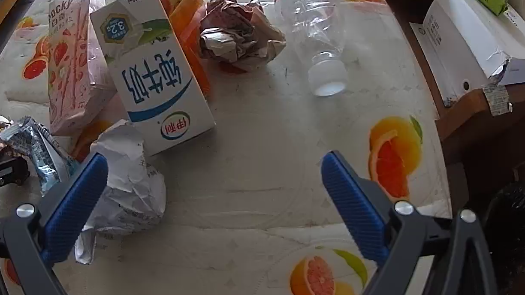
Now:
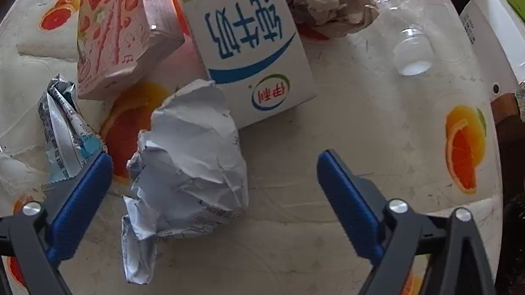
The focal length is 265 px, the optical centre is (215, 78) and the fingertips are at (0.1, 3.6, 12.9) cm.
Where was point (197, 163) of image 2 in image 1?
[116, 179]
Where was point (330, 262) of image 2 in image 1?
[244, 262]
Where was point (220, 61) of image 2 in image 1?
[135, 105]
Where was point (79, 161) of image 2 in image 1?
[68, 174]
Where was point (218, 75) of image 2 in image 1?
[134, 115]
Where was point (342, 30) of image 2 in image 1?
[254, 63]
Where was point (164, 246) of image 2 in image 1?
[106, 241]
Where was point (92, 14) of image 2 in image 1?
[56, 69]
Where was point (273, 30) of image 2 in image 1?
[173, 77]
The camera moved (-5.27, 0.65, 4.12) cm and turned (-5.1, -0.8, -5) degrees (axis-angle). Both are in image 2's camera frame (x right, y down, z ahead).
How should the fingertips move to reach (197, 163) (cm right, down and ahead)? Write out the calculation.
In image 1: (116, 179)
Lens distortion: too large to triangulate
Depth by eye ~ 10.0 cm
Right of the camera = (x - centre x) * depth / focal length = (197 - 215) * 10.0 / 265 = -0.7 cm
Down from the camera = (y - centre y) * depth / focal length = (163 - 78) * 10.0 / 265 = 3.2 cm
Offset = (right, down, depth) - fingertips = (-0.7, 3.2, 10.0) - (0.1, 3.6, 12.9) = (-0.8, -0.4, -2.9) cm
Between the fingers? maybe
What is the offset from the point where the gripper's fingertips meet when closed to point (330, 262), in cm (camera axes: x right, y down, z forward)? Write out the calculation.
In image 1: (244, 262)
Lens distortion: too large to triangulate
Depth by eye ~ 11.0 cm
Right of the camera ~ 6.4 cm
Down from the camera ~ 10.2 cm
Offset = (right, down, depth) - fingertips = (6.4, 10.2, 11.0) - (0.1, 3.6, 12.9) = (6.3, 6.6, -1.9) cm
Between the fingers? no
